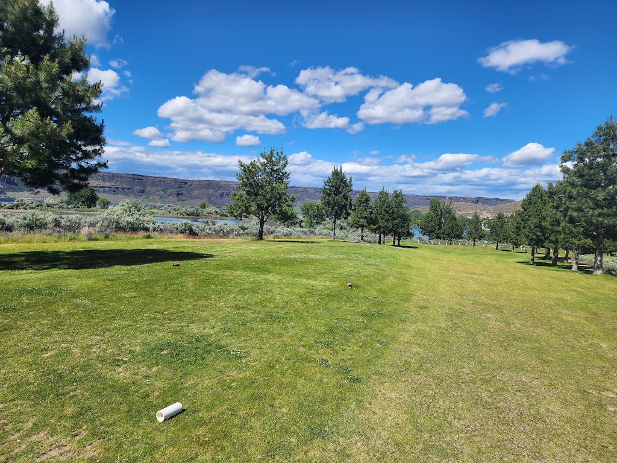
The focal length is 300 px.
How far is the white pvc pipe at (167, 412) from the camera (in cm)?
433.2
